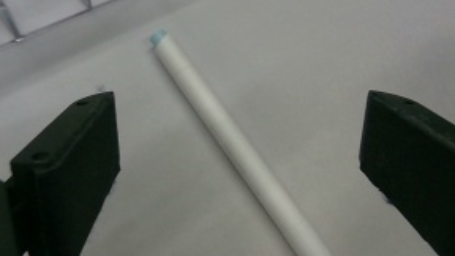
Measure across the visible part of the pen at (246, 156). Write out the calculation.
True size ≈ 1.2 cm
Endpoints: (234, 165), (255, 150)
Size in pixels = √((255 - 234)² + (165 - 150)²) = 26 px
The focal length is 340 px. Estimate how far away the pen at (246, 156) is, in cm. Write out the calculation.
Depth = focal length × true size / size in pixels = 340 × 1.2 / 26 = 15.7 cm
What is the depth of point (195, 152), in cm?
16.9
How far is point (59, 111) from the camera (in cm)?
16.8
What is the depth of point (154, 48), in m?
0.196
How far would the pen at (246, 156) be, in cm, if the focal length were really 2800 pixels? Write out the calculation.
Depth = focal length × true size / size in pixels = 2800 × 1.2 / 26 = 129.2 cm
